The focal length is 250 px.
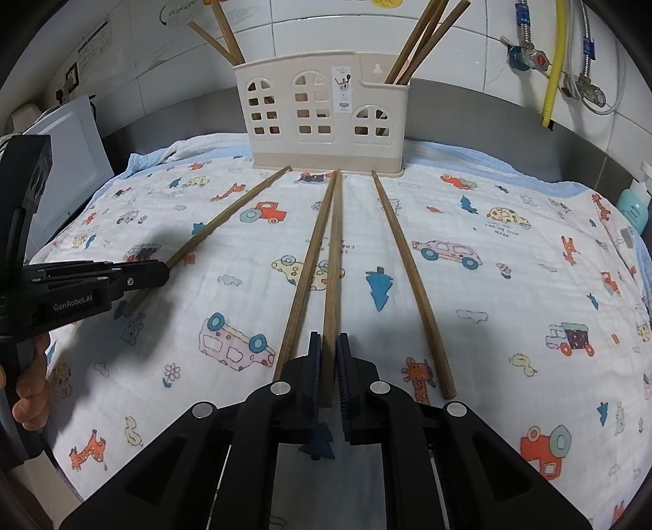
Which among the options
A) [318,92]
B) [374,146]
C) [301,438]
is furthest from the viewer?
[374,146]

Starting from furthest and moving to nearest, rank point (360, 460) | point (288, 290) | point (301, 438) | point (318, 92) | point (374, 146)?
point (374, 146) > point (318, 92) > point (288, 290) > point (360, 460) > point (301, 438)

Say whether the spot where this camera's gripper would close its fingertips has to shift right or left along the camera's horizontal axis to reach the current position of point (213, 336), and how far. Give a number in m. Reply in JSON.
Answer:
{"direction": "left", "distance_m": 0.069}

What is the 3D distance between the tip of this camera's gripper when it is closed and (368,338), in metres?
0.023

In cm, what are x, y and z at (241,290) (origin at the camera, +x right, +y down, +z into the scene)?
(-5.6, 0.8, 16.2)

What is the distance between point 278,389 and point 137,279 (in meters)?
0.140

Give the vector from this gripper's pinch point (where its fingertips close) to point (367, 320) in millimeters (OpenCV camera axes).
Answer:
(23, -12, 11)

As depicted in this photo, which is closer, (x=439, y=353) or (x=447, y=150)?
(x=439, y=353)

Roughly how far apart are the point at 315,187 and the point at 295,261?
10.9 cm

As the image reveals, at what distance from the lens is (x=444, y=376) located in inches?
4.42

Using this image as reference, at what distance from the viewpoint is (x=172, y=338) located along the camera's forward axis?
0.138 m

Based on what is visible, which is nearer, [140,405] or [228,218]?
[140,405]

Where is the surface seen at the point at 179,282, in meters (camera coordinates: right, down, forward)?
(-0.113, 0.004, 0.170)

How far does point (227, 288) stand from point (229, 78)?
1.306 ft

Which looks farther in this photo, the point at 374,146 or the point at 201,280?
the point at 374,146

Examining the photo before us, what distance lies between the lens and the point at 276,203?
233 millimetres

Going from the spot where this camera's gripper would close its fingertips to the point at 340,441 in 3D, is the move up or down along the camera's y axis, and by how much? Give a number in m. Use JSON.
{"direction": "down", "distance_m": 0.039}

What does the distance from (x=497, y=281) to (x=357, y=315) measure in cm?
11.0

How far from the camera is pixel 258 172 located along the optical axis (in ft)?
0.946

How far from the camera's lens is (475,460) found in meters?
0.043

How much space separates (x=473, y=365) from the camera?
115 mm

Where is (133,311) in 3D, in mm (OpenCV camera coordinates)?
(-150, 26, 153)

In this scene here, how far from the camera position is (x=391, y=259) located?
0.562ft

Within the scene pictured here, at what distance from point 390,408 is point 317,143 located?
0.868ft

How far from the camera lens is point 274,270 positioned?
0.564 feet

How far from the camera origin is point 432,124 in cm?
30.3
